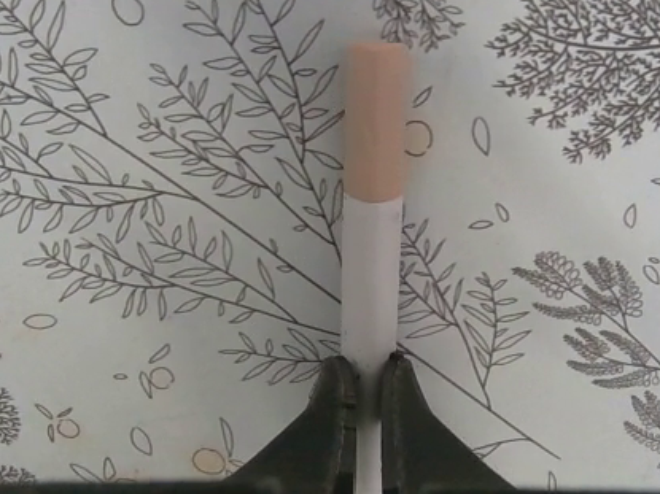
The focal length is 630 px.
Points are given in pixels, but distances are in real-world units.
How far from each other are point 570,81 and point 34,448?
6.09 inches

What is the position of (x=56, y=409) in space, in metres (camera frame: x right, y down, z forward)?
(-0.067, 0.040, 0.156)

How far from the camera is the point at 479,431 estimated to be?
0.157 m

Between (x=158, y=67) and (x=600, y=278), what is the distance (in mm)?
108

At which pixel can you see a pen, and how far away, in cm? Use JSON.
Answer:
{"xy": [374, 243], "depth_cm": 13.5}

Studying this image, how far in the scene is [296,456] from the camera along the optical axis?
0.085 metres

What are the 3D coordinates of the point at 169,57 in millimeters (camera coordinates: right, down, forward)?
(-32, -38, 130)

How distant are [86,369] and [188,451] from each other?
0.033m

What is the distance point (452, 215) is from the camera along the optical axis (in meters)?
0.139

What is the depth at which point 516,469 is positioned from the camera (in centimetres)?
16.0

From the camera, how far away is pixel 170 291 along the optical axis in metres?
0.146

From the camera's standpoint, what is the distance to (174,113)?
0.134m

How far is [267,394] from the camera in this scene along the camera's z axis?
15.4cm

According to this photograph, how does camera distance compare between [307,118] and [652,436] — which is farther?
[652,436]

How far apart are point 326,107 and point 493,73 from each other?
0.035 metres

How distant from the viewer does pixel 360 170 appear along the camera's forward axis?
0.130 m

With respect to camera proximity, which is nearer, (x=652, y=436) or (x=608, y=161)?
(x=608, y=161)
